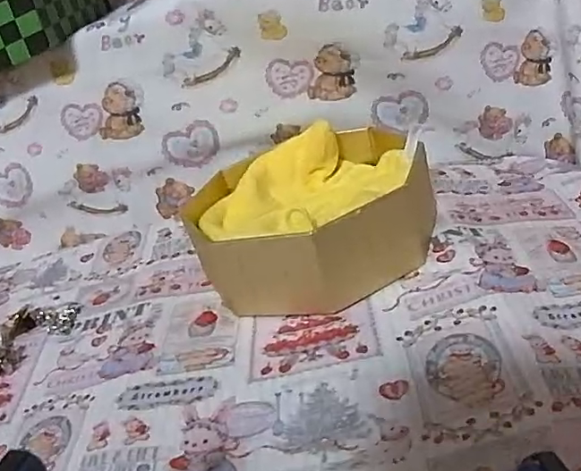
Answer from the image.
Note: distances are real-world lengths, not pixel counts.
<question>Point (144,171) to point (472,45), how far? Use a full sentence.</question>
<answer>In the real scene, point (144,171) and point (472,45) are separated by 220 millimeters, point to point.</answer>
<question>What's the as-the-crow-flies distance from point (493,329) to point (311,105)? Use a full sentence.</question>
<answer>Point (311,105) lies at a distance from point (493,329) of about 188 millimeters.</answer>
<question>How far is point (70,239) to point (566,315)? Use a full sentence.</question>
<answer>The direct distance between point (70,239) and point (566,315) works out to 327 millimeters.</answer>
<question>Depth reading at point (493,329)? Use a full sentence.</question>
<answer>Point (493,329) sits 201 millimeters from the camera.</answer>
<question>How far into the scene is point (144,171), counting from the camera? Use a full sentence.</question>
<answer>The estimated depth of point (144,171) from the camera is 347 millimeters.</answer>
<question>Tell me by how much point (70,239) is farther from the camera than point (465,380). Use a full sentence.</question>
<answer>The distance from the camera to point (70,239) exceeds that to point (465,380) by 195 millimeters.</answer>
